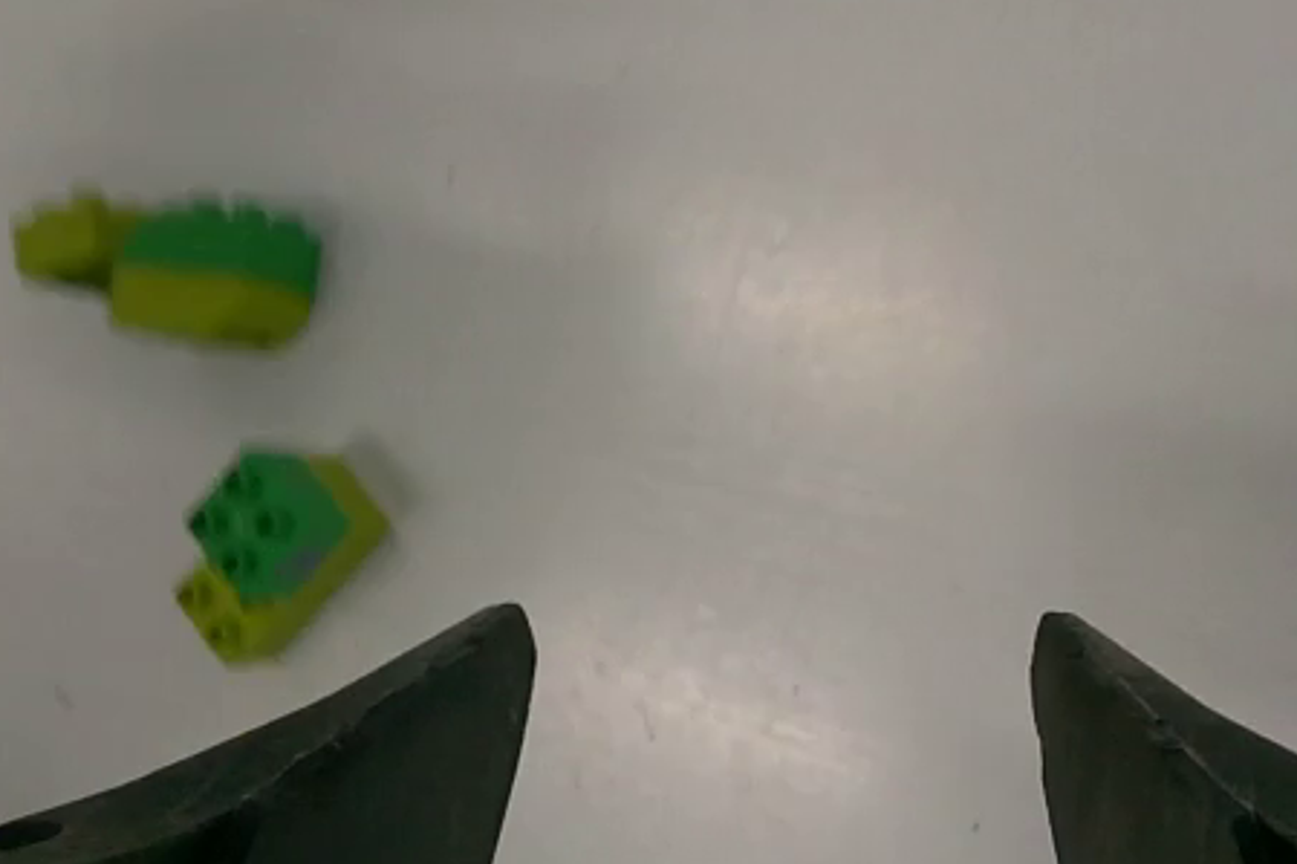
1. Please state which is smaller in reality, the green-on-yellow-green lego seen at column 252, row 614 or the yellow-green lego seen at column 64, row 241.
yellow-green lego
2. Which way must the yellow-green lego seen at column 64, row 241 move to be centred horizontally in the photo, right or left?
right
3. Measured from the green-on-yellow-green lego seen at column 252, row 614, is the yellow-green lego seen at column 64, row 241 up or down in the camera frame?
up
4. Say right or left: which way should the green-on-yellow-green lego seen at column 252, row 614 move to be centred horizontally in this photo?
right
